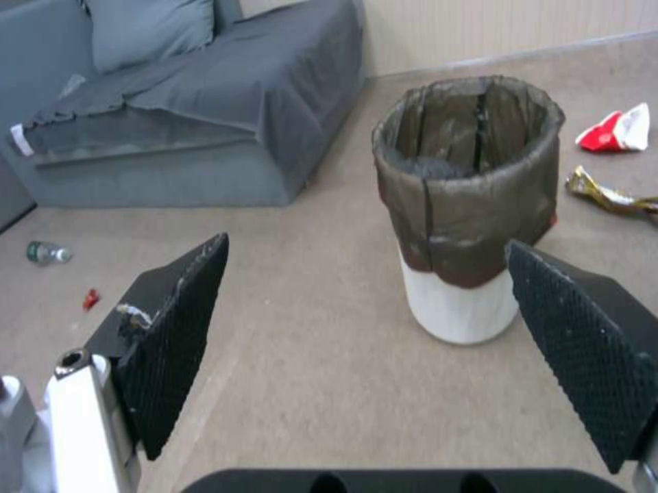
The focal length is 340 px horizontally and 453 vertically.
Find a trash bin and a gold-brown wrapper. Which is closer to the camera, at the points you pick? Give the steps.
Trash bin: at (467, 148), depth ≈ 60.0 cm
Gold-brown wrapper: at (581, 183), depth ≈ 69.9 cm
Comparison: 60.0 < 69.9
Answer: trash bin
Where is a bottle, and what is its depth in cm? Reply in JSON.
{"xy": [42, 254], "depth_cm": 119.2}
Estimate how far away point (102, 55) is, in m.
1.49
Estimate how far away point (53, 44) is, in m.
1.47
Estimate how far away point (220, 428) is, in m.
0.58
